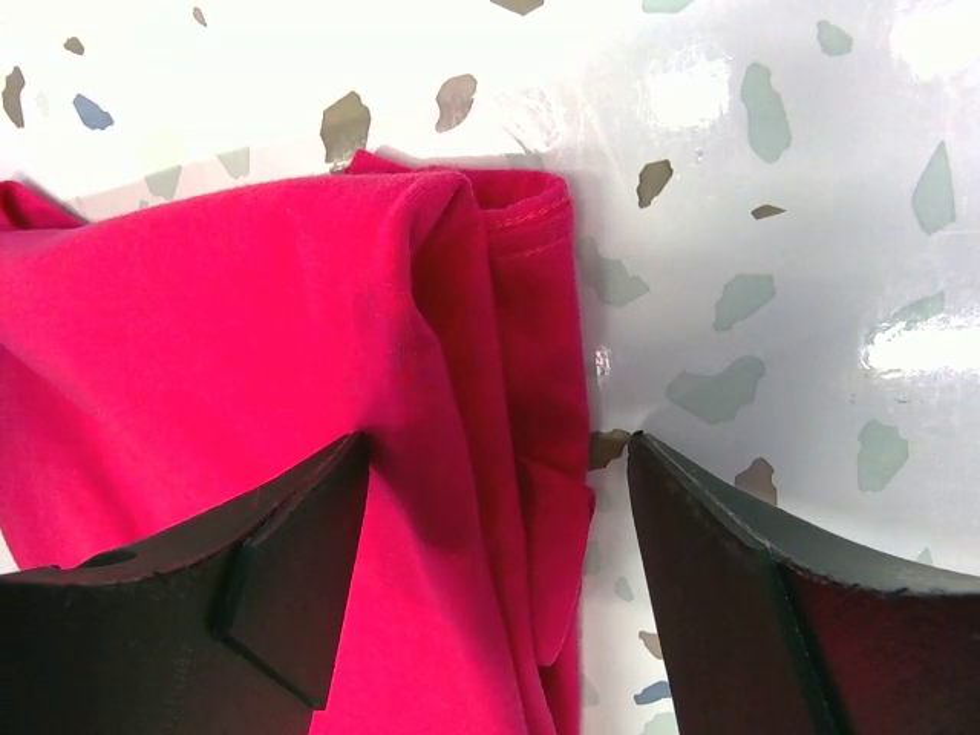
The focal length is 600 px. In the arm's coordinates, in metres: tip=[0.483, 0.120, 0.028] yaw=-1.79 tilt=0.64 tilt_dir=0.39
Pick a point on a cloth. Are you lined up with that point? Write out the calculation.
Cloth: pixel (392, 302)
Where the gripper would land, going straight down: (496, 449)
Offset right in the image ≈ -0.012 m
Offset up in the image ≈ 0.041 m
Image right, in the arm's axes = (cos(yaw), sin(yaw)) = (cos(-1.79), sin(-1.79)) = (-0.217, -0.976)
Image up, in the arm's axes = (-sin(yaw), cos(yaw)) = (0.976, -0.217)
Move = offset right · image right + offset up · image up = -0.012 · (-0.217, -0.976) + 0.041 · (0.976, -0.217) = (0.043, 0.003) m
New position = tip + move = (0.483, 0.120) + (0.043, 0.003) = (0.526, 0.123) m
Length of the move = √(0.043² + 0.003²) = 0.043 m
Lined up (within 0.02 m)? 0.043 ≥ 0.02, so no
